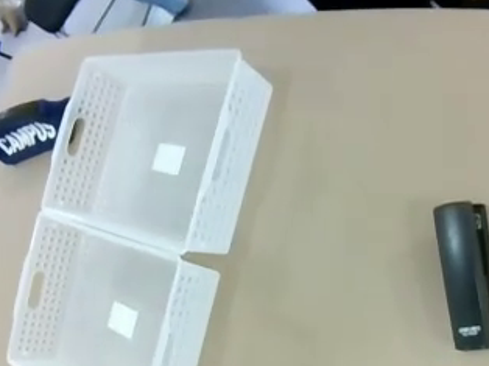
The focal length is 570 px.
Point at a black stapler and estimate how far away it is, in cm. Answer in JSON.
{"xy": [460, 220], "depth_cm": 40.9}
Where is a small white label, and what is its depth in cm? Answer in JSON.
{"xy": [168, 156], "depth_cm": 68.3}
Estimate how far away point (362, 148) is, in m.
0.529
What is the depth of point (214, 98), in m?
0.652
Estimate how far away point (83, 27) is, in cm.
261.9
